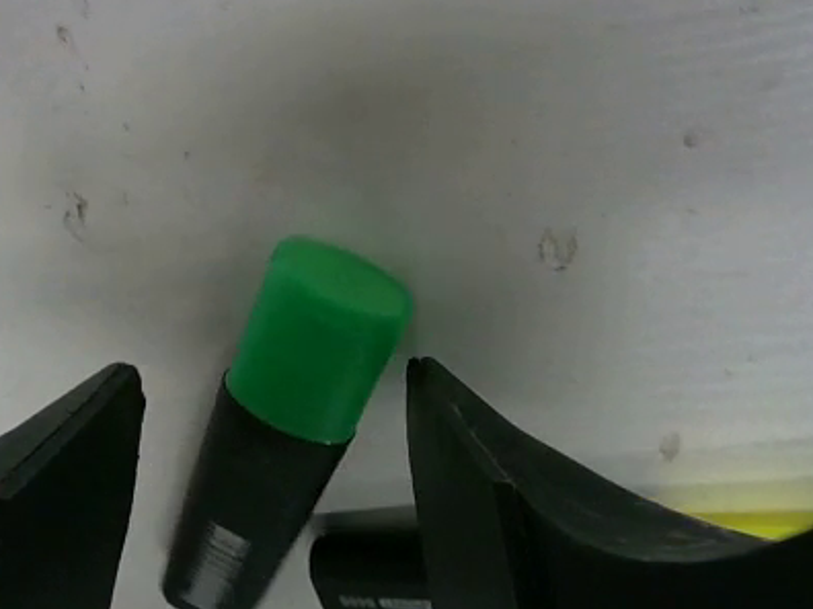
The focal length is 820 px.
Toward the green cap at pixel (327, 322) in the image: is the barcode label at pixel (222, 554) moved up or down?
up
Is the width of the green cap at pixel (327, 322) over 0.05 metres? (Y/N)
N
To be horizontally centred in the wrist-camera photo, does the barcode label need to move right or left?
right
